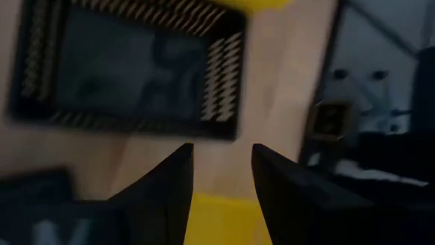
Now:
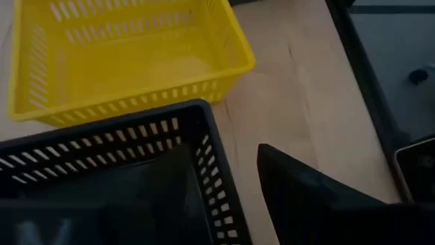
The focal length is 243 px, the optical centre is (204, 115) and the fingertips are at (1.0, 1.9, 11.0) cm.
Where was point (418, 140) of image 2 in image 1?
[333, 101]
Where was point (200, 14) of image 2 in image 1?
out of view
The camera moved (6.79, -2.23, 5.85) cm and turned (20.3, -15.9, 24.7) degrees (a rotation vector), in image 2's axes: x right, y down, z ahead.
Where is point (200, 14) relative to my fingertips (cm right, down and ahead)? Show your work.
In image 1: out of view, so can't triangulate
Depth by eye ≈ 24.3 cm
Right of the camera = (x − centre x) × depth ÷ focal length = (200 − 204) × 24.3 ÷ 243 = -0.4 cm
Down from the camera = (y − centre y) × depth ÷ focal length = (14 − 115) × 24.3 ÷ 243 = -10.1 cm
Offset = (right, down, depth) − fingertips = (-0.4, -10.1, 24.3) − (1.0, 1.9, 11.0) = (-1.4, -12.0, 13.3) cm
Would the fingertips close on that exact spot? no
